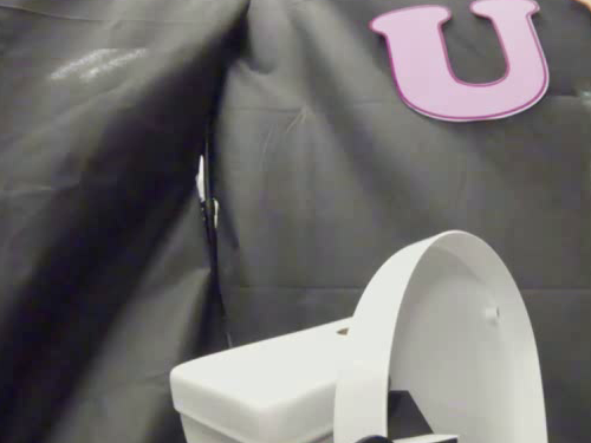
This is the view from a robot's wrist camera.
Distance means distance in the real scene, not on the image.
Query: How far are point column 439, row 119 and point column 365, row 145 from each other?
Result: approx. 133mm
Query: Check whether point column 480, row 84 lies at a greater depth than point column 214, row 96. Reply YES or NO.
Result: NO
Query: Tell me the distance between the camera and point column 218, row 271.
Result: approx. 703mm
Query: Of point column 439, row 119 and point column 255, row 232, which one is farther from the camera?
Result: point column 255, row 232
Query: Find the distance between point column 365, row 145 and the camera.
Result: approx. 645mm
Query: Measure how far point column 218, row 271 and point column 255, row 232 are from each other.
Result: approx. 108mm
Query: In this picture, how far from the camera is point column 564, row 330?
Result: approx. 462mm
